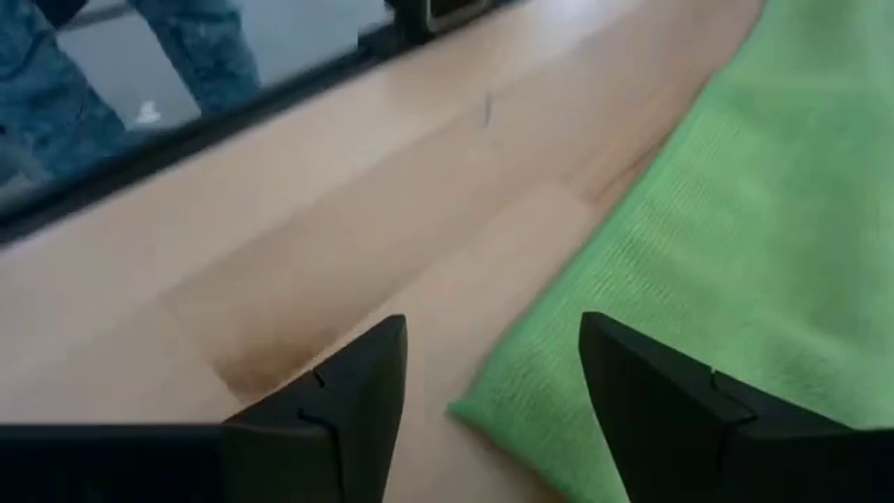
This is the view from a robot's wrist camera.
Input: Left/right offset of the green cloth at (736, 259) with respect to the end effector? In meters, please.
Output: Right: 0.100 m.
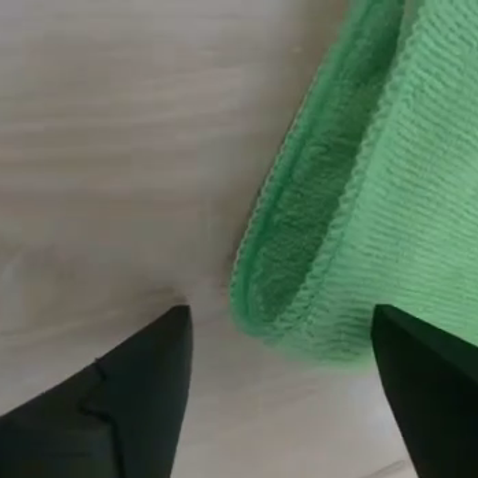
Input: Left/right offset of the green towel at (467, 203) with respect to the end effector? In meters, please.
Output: Right: 0.053 m.
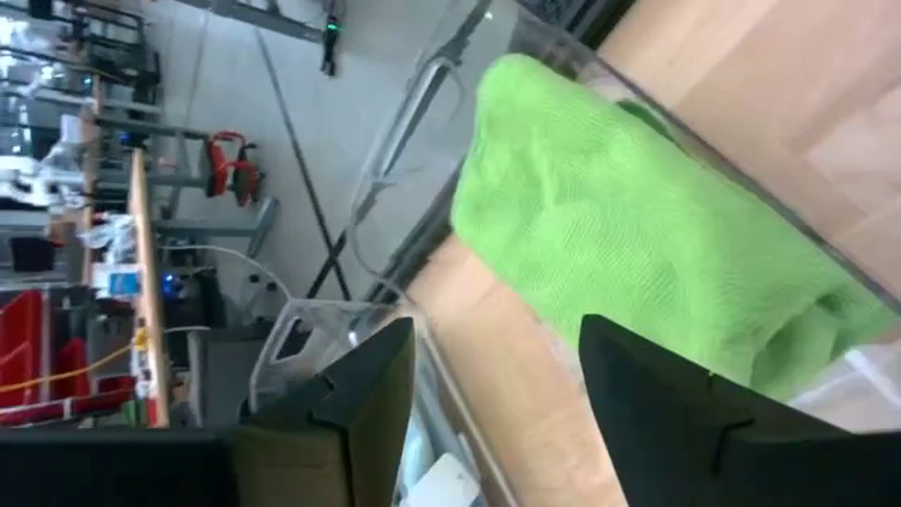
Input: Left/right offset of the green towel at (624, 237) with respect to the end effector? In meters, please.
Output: Right: 0.053 m.
